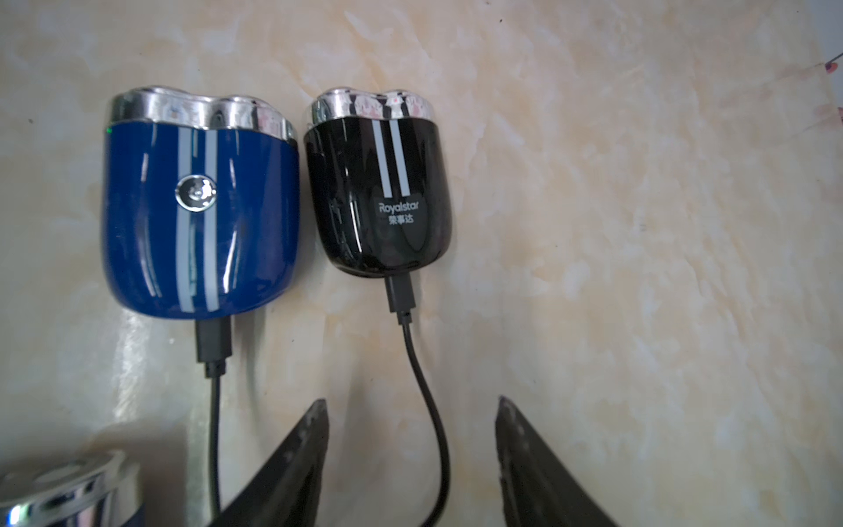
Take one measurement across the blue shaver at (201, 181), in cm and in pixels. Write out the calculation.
Real size ≈ 6.4 cm
Endpoints: (197, 319), (204, 96)
Size in pixels = √((204 - 197)² + (319 - 96)²) = 223 px
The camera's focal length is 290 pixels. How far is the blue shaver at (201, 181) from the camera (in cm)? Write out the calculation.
Depth = focal length × real size / size in pixels = 290 × 6.4 / 223 = 8.3 cm
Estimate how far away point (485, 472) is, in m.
0.133
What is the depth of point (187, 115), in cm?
8.9
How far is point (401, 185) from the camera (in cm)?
10.9
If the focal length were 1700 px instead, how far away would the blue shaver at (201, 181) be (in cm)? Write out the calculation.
Depth = focal length × real size / size in pixels = 1700 × 6.4 / 223 = 48.8 cm
